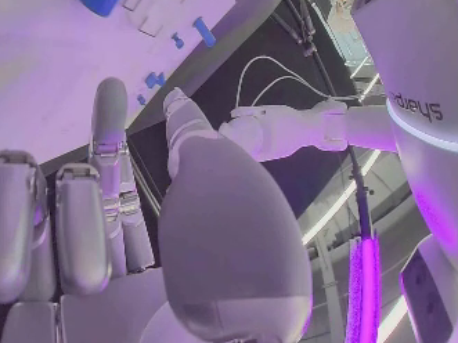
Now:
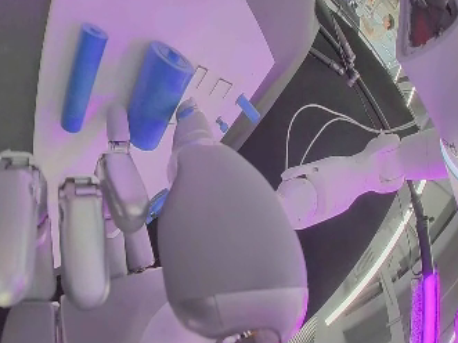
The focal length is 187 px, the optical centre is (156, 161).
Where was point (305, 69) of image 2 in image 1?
[266, 28]
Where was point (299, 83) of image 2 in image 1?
[259, 40]
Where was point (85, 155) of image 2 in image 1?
[37, 20]
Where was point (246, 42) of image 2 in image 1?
out of view
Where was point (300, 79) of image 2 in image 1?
[261, 36]
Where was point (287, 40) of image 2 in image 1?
out of view
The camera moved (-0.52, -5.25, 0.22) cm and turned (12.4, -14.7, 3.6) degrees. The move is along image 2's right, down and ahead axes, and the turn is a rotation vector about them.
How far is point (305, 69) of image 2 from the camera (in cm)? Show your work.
In image 1: (266, 28)
Lens distortion: too large to triangulate
Depth ≈ 58.4 cm
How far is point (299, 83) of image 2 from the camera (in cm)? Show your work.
In image 1: (259, 40)
Lens distortion: too large to triangulate
Depth ≈ 60.7 cm
